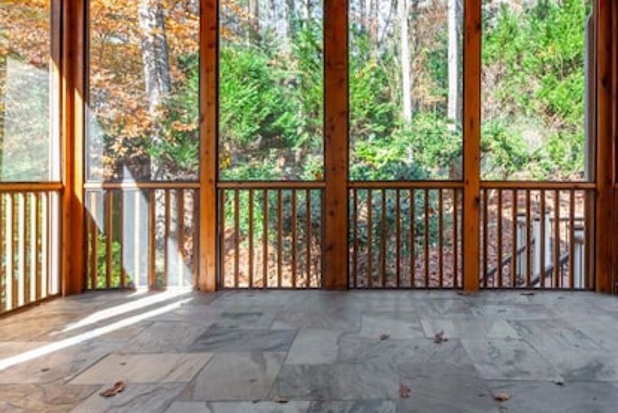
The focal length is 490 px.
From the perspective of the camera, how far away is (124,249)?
4591mm

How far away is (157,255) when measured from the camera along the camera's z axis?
457cm

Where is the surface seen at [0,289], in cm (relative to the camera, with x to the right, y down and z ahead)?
(-218, 59, 388)

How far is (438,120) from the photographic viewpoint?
4.22 meters

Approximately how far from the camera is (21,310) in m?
4.00

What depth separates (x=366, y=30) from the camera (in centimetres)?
425

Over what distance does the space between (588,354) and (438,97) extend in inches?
95.2

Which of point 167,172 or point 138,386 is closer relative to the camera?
point 138,386

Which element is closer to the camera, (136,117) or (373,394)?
(373,394)

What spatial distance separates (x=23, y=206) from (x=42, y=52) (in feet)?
4.10

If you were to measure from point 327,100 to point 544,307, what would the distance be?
2.44 metres

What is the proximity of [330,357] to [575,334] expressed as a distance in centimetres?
156

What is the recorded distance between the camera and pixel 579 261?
4.40 metres

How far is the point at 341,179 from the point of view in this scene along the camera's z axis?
14.2 feet

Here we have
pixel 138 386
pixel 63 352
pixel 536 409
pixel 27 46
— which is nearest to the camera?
pixel 536 409

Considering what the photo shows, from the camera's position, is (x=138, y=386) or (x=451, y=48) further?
(x=451, y=48)

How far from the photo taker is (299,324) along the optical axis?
3.41 meters

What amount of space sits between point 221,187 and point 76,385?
7.33 ft

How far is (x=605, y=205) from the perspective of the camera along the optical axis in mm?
4018

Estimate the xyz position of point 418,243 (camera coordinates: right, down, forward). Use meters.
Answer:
(1.01, 0.34, 4.45)

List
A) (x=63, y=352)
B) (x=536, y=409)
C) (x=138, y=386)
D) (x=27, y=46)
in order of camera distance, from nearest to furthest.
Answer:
(x=536, y=409) < (x=138, y=386) < (x=63, y=352) < (x=27, y=46)

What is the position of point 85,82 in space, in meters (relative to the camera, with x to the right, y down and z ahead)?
(-1.91, -1.08, 4.49)

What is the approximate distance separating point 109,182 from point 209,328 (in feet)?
6.24
